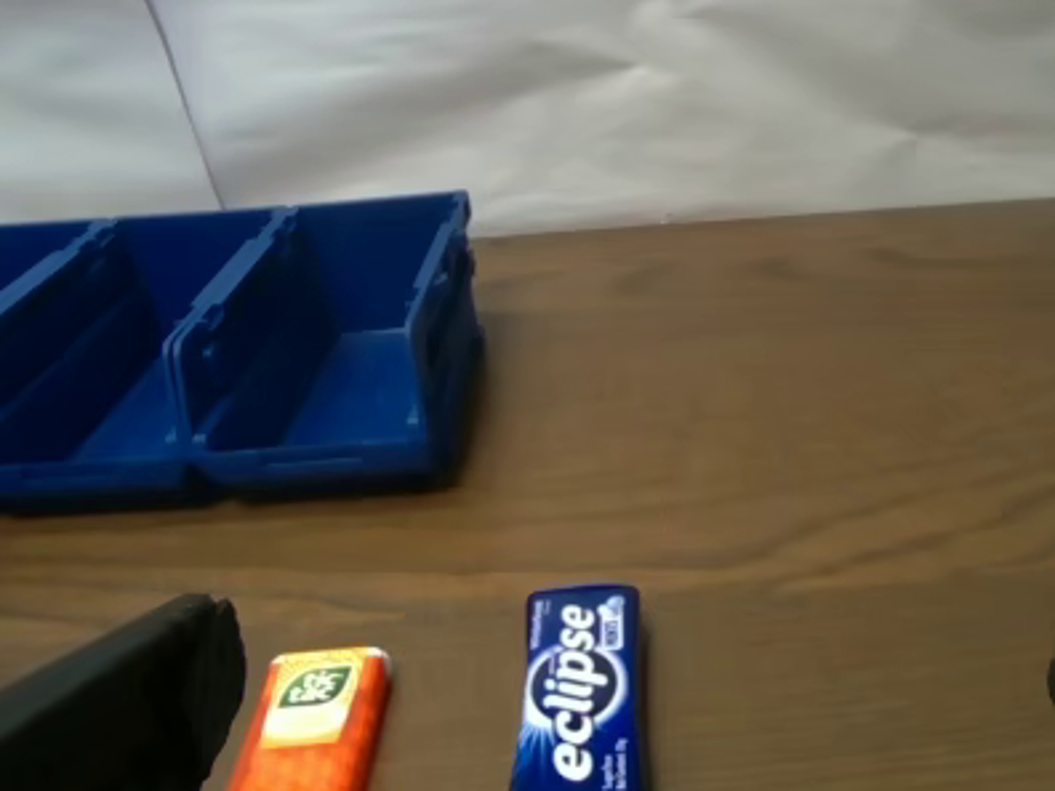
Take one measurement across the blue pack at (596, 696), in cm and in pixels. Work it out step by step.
Real span: about 3.5 cm
Edges: (526, 696), (640, 696)
Span in pixels = 640 - 526 = 114 px
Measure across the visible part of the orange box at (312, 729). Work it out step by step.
Real span: about 3.9 cm
Edges: (256, 716), (375, 744)
Span in pixels = sqrt((375 - 256)^2 + (744 - 716)^2) = 122 px
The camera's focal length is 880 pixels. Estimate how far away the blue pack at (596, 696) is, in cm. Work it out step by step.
Depth = focal length * real span / span in pixels = 880 * 3.5 / 114 = 27.0 cm
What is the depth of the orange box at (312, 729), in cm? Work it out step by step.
Depth = focal length * real span / span in pixels = 880 * 3.9 / 122 = 28.1 cm
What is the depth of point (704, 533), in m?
0.352
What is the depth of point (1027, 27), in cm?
56.2
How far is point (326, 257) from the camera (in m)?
0.481
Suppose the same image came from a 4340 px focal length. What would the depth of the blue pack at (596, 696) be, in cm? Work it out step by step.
Depth = focal length * real span / span in pixels = 4340 * 3.5 / 114 = 133.2 cm
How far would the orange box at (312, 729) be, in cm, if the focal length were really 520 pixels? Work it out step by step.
Depth = focal length * real span / span in pixels = 520 * 3.9 / 122 = 16.6 cm
